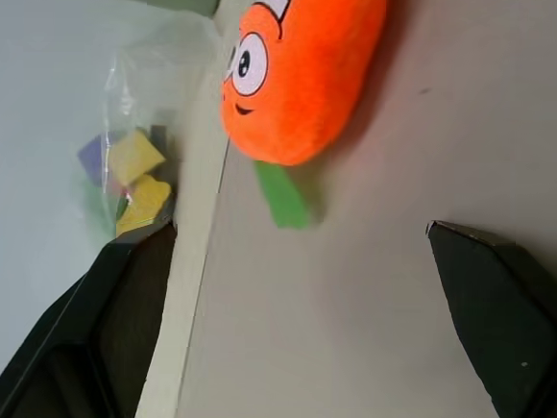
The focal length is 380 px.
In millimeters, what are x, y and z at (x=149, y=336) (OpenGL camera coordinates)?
(-27, -27, -79)

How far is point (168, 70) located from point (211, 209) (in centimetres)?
18.5

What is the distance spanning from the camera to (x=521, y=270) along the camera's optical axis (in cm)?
7.1

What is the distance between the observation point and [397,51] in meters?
0.131

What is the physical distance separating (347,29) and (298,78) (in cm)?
2.1

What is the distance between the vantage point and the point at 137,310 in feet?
0.238

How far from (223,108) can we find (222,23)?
222 mm

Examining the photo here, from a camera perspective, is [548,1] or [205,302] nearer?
[548,1]

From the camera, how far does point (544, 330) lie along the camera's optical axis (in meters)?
0.063

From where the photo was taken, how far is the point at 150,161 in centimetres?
37.9

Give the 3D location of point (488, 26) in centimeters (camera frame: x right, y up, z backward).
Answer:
(5.6, 4.9, -10.2)

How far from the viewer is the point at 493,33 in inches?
3.96

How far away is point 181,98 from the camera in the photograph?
398 mm

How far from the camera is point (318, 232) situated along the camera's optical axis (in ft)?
0.516

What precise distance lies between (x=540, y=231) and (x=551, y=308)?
2.6 centimetres

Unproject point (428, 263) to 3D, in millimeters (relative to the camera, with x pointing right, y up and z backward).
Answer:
(42, -15, -106)

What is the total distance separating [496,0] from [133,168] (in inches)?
13.78

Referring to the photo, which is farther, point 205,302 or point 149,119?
point 149,119

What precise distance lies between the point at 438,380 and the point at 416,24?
0.356ft

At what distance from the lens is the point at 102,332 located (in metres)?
0.059

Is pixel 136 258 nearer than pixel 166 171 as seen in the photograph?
Yes

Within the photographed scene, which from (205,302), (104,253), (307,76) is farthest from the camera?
(205,302)

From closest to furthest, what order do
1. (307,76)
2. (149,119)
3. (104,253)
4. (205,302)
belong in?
(104,253) → (307,76) → (205,302) → (149,119)
